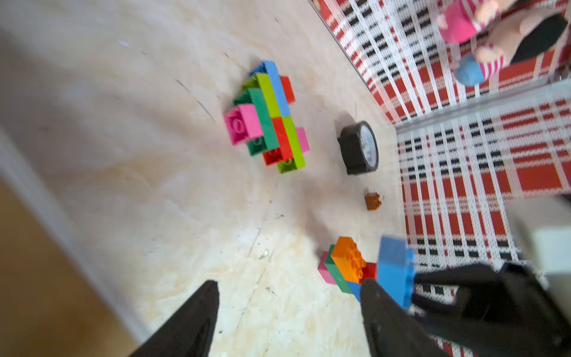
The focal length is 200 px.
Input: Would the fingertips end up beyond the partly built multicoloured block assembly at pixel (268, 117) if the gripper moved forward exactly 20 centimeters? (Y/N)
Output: Y.
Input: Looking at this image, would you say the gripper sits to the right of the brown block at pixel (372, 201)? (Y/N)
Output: N.
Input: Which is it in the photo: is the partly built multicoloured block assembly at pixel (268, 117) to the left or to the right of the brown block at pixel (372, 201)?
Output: Left.
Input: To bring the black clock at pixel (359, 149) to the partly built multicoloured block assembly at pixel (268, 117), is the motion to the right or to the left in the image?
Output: Left.
